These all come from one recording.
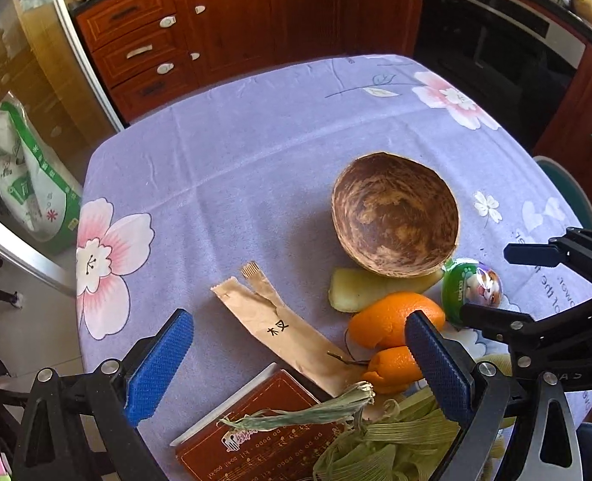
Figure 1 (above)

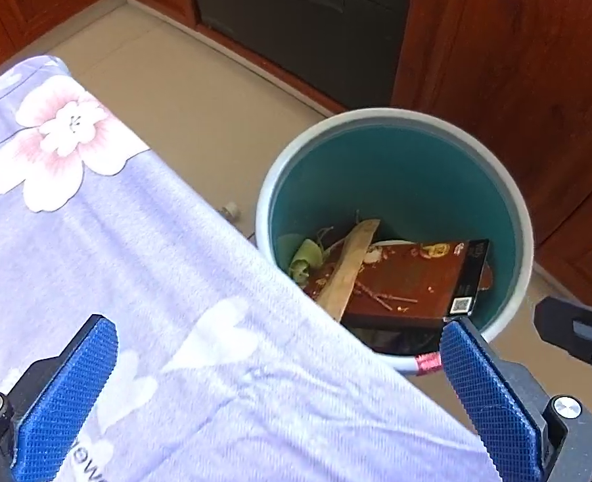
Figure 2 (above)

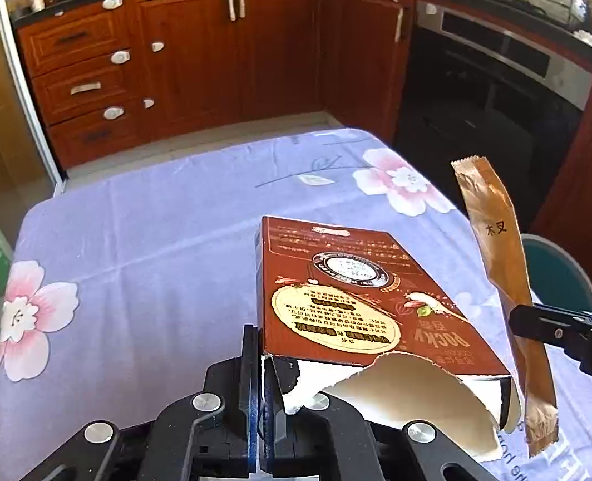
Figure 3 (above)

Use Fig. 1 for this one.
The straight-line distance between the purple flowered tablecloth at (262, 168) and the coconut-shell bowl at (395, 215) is 5.2 inches.
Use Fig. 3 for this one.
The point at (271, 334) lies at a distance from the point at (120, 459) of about 2.5 inches.
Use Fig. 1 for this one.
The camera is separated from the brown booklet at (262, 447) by 4.7 inches.
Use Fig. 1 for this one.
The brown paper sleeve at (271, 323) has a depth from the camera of 6.9 inches.
